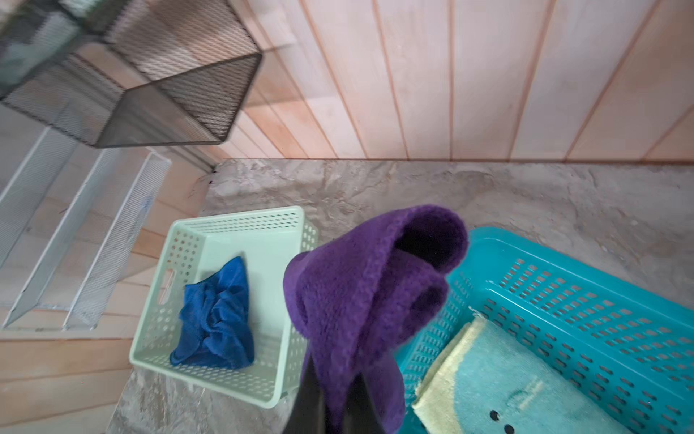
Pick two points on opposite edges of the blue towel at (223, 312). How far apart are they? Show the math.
Physical size ≈ 12.4 cm
Edge pixels: (180, 312), (248, 312)
Size in pixels = 248 - 180 = 68 px
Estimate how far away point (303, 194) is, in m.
0.498
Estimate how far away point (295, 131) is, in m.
0.467
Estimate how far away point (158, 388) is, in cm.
48.6
